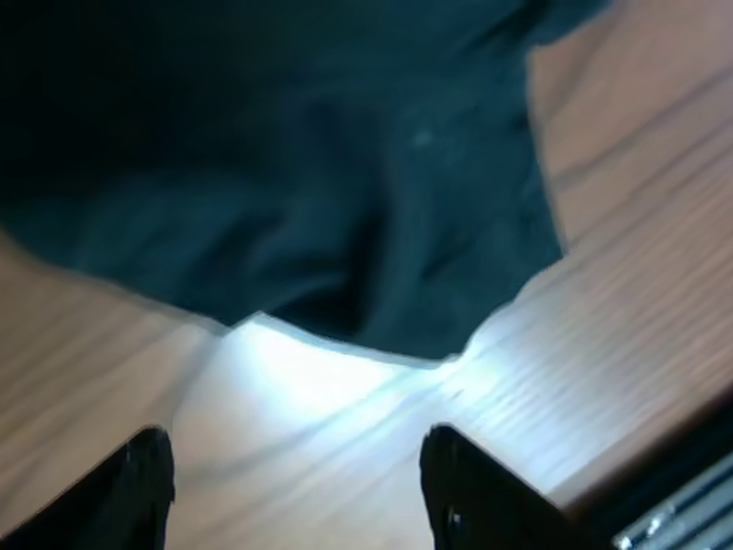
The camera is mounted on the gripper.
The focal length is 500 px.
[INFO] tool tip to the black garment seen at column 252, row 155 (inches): 4
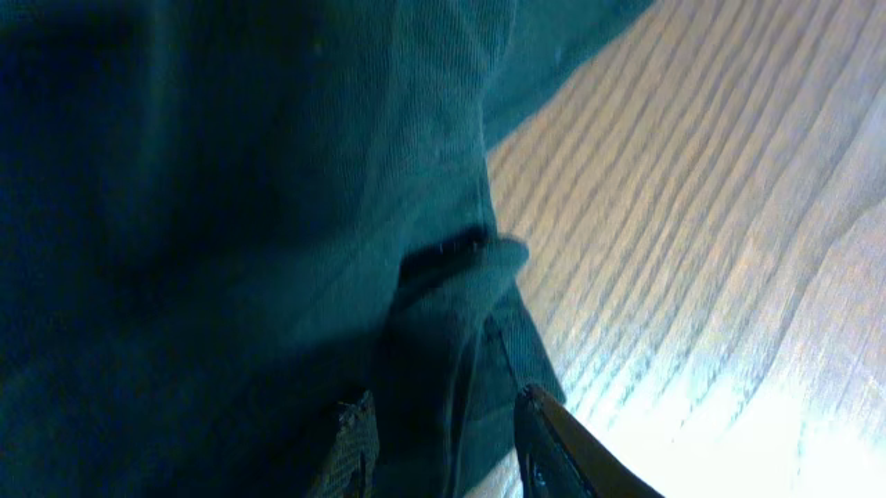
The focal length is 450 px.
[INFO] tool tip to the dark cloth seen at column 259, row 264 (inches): 2
